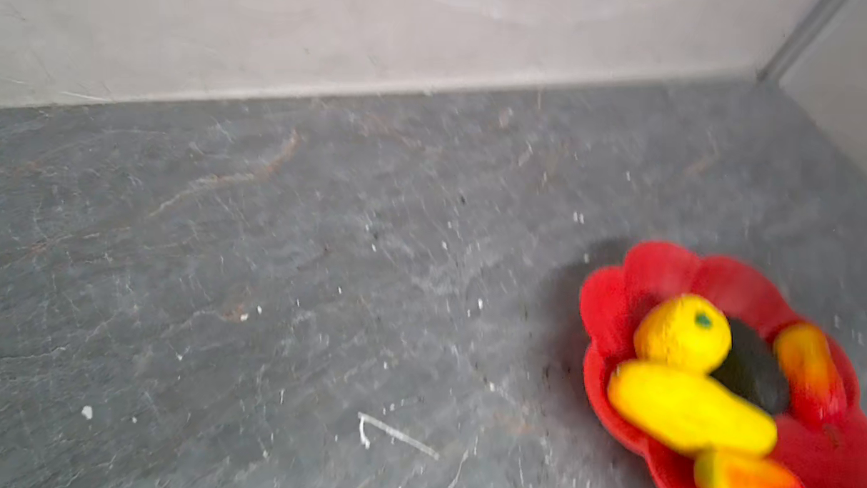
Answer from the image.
The vertical direction in the picture that takes the round yellow fruit at (685, 330) to the red scalloped fruit bowl at (838, 459) is down.
If the robot picked up the red scalloped fruit bowl at (838, 459), it would carry it to the long yellow fruit at (670, 401) by moving it to the left in the frame.
To place the round yellow fruit at (685, 330) at the red scalloped fruit bowl at (838, 459), the robot would have to move it horizontally to the right in the image.
